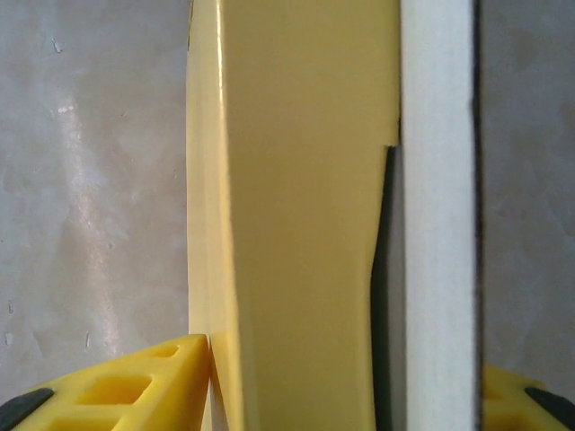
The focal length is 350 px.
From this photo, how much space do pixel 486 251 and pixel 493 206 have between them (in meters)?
0.025

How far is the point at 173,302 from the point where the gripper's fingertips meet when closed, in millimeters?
111

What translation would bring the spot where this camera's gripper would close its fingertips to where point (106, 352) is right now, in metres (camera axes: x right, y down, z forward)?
(-0.097, 0.035, 0.092)

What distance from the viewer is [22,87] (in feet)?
0.592

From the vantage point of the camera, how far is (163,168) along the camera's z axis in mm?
184

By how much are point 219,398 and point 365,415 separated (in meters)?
0.028

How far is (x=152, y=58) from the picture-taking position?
183 millimetres

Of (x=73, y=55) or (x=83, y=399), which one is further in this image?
(x=73, y=55)

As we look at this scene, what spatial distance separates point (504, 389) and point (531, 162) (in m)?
0.169

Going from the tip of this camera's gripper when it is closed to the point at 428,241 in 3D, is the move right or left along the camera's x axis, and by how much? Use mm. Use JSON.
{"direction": "right", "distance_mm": 21}

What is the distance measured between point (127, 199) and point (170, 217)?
2.4cm

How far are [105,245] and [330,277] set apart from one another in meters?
0.164

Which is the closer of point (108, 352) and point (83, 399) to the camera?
point (83, 399)

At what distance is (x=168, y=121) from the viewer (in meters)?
0.184

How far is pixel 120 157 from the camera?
0.601 ft

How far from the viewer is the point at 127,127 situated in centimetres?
18.3

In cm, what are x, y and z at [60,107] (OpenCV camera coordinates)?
(-11.8, -5.8, 18.2)

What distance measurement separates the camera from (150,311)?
0.609ft

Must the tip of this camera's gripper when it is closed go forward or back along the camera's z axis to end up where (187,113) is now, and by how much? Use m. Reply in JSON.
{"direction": "forward", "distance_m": 0.088}

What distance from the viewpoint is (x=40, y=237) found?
0.600ft

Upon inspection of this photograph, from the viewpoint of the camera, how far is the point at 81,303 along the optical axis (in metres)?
0.184

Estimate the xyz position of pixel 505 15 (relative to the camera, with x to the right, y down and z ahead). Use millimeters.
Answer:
(117, -110, 188)

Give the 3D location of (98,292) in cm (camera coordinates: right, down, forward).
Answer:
(-10.0, 3.8, 18.5)

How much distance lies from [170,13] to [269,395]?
0.195 m

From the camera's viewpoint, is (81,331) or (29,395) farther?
(81,331)
